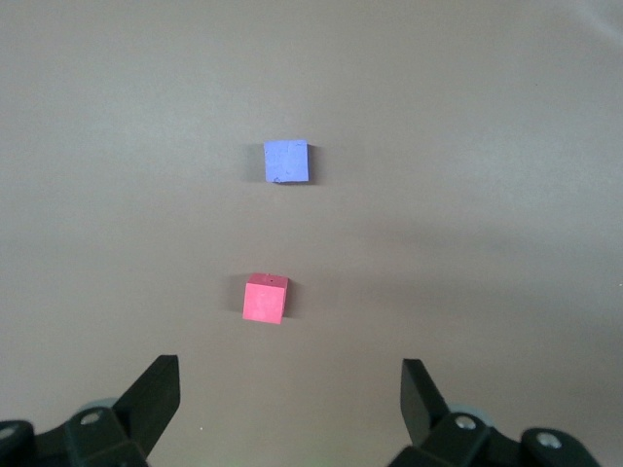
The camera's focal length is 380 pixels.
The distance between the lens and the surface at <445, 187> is 60.8 cm.
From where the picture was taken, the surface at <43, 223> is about 62.3 cm away.
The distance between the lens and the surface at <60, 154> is 60.5 cm.
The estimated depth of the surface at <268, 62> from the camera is 58.1 cm.
